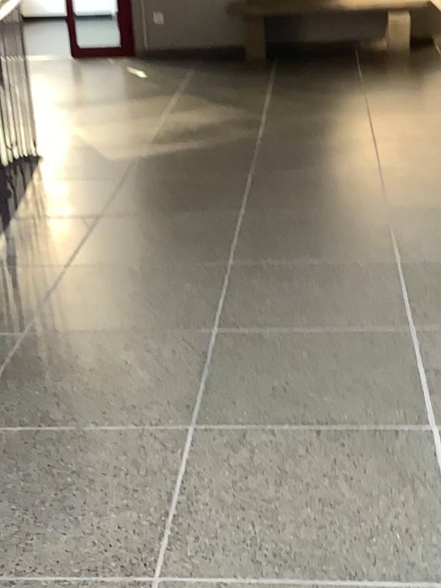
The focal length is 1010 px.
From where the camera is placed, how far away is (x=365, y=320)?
3549mm

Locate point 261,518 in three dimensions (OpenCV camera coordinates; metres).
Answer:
(0.10, 0.55, 2.50)

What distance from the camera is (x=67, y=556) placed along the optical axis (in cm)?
240

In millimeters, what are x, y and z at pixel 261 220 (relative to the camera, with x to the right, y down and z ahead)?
(187, -333, 4609)

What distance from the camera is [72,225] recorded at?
466cm

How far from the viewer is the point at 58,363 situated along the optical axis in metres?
3.37

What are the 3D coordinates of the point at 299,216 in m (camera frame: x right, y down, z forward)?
(0.36, -0.36, 4.64)

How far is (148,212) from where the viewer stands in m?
4.81

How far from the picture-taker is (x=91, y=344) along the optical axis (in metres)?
3.49

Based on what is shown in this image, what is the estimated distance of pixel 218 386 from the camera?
3.15 m

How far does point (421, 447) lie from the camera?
109 inches

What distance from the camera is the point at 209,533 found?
8.06 feet
